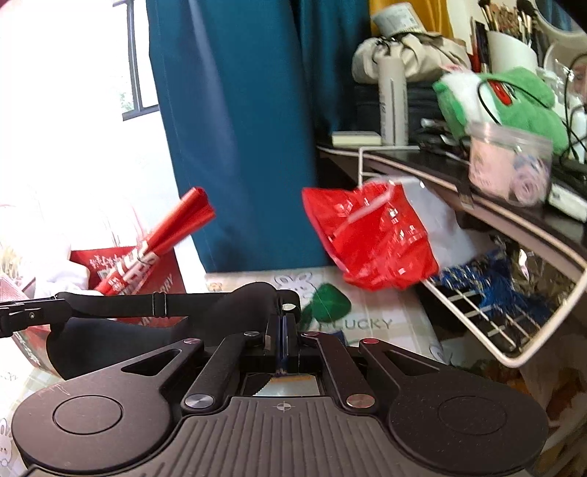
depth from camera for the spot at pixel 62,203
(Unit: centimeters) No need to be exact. Around 69 centimeters.
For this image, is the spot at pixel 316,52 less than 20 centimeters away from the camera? No
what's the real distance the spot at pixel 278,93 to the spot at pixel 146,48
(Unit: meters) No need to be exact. Roughly 2.09 meters in a straight line.
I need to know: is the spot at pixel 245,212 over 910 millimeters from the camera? No
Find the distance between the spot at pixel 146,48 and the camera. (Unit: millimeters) That's 1504 millimeters.
